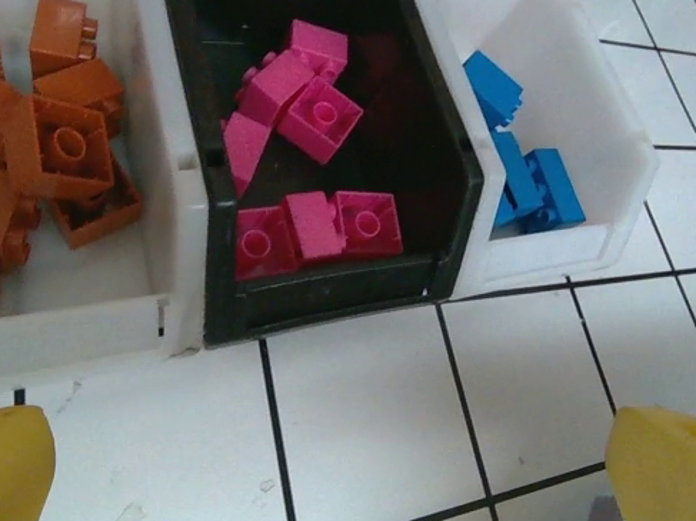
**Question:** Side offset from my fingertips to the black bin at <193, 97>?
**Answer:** It's 1.9 inches left.

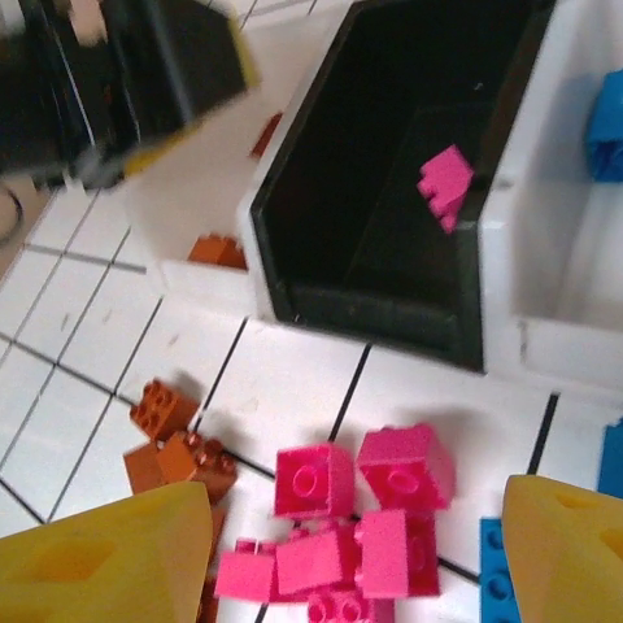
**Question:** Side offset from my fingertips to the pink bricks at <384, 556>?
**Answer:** It's 0.6 inches right.

